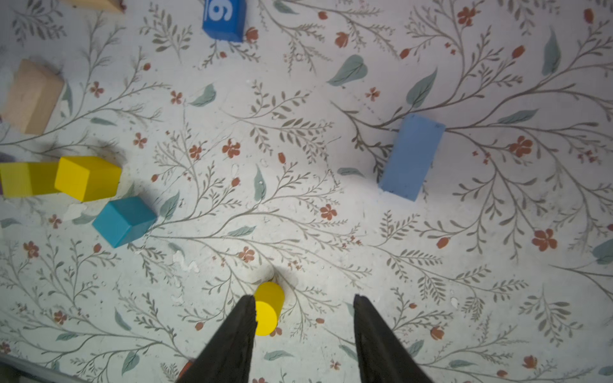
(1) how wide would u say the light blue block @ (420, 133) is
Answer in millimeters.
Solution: 31
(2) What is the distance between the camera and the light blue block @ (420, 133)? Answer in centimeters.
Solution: 16.6
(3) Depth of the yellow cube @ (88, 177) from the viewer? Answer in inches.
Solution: 7.3
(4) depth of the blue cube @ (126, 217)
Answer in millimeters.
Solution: 189
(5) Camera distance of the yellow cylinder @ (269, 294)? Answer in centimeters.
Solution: 19.1
